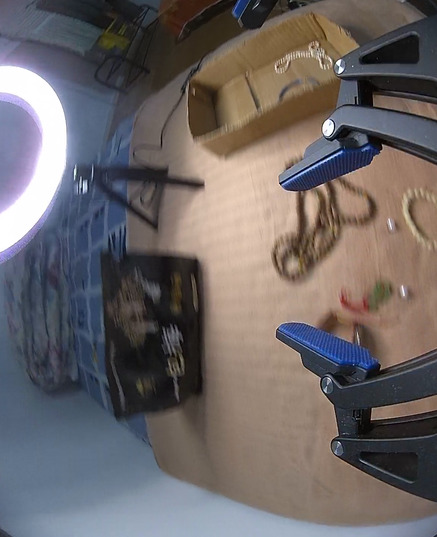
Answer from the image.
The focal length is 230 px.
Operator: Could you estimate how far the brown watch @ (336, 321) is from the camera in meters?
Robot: around 0.219 m
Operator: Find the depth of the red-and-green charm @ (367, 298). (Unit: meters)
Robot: around 0.203 m
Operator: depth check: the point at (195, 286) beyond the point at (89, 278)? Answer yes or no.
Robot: no
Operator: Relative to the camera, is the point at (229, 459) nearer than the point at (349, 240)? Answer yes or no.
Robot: no
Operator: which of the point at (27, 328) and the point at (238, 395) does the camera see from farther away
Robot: the point at (27, 328)
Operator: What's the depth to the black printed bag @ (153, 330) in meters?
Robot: around 0.301 m
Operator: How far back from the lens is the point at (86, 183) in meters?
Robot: around 0.277 m
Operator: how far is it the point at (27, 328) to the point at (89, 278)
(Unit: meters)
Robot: around 0.413 m
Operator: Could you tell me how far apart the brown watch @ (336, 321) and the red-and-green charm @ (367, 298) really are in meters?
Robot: around 0.041 m
